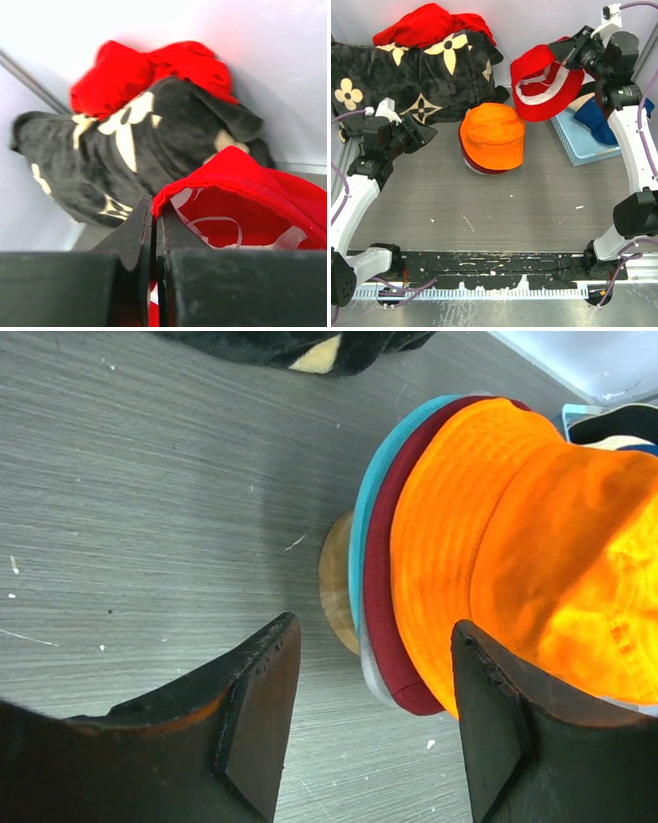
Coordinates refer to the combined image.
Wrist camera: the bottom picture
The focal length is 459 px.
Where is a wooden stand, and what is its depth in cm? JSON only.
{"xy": [334, 580], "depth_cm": 37.8}
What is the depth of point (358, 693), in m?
0.407
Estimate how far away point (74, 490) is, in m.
0.284
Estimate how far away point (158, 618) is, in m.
0.307
